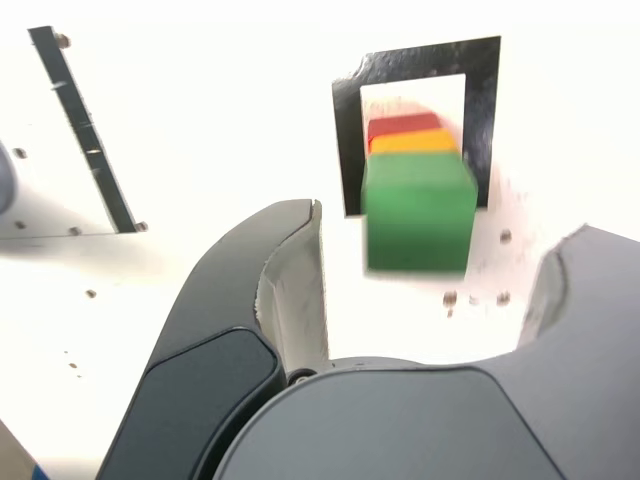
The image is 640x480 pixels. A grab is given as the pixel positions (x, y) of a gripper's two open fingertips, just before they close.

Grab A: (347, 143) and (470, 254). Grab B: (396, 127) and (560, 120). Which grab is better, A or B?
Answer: A

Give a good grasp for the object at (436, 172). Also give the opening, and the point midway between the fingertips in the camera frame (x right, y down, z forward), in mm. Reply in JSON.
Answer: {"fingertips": [[342, 202], [486, 196]], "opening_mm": 67, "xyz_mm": [45, -19, 186]}

